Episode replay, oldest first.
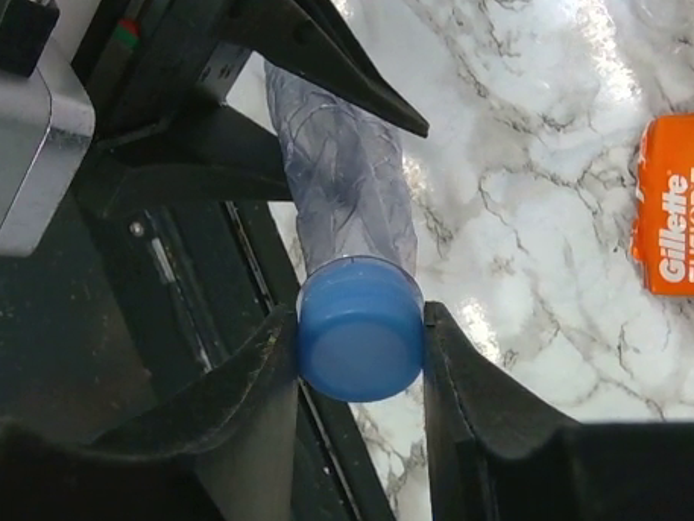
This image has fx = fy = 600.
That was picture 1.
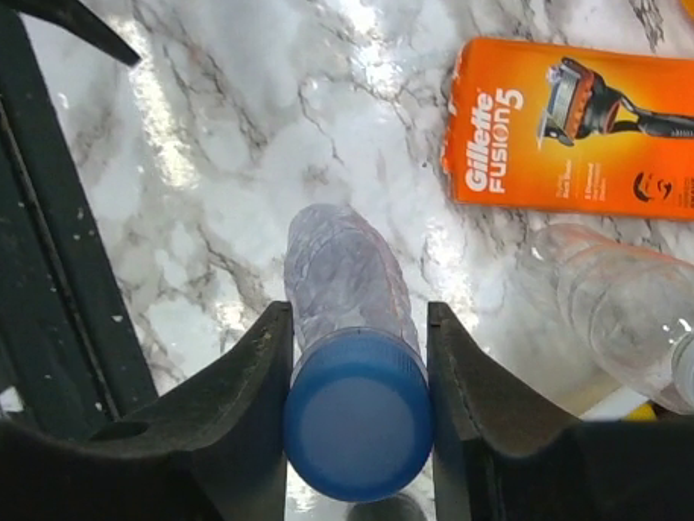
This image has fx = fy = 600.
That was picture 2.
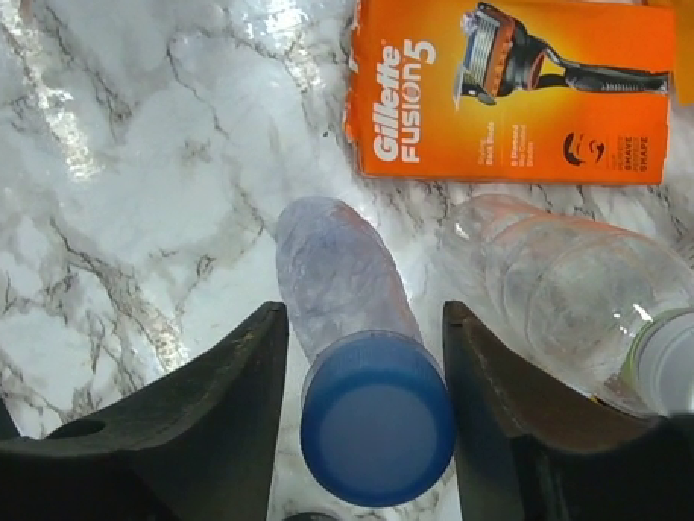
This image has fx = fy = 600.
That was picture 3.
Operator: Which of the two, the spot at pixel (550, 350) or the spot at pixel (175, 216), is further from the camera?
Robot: the spot at pixel (175, 216)
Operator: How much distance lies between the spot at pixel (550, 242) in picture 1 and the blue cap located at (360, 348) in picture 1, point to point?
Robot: 0.261m
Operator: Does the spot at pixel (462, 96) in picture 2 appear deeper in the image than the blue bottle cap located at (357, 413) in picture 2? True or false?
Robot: true
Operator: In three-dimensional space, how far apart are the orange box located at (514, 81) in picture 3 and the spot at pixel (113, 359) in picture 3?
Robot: 0.263m
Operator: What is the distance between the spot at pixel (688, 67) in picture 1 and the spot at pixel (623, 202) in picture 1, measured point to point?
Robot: 0.084m
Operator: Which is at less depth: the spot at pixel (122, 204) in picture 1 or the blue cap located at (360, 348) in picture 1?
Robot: the blue cap located at (360, 348) in picture 1
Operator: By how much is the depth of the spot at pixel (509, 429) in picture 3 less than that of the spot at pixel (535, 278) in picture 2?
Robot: 0.292m
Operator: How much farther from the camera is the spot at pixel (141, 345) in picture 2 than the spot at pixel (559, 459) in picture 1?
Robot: 0.363m
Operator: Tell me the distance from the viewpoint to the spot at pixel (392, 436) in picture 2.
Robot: 0.116m
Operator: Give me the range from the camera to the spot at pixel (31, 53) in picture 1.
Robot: 0.116m
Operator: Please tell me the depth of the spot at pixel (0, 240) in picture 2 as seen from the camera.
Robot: 0.389m
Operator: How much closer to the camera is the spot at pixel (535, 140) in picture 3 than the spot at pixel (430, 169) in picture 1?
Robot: 0.070m
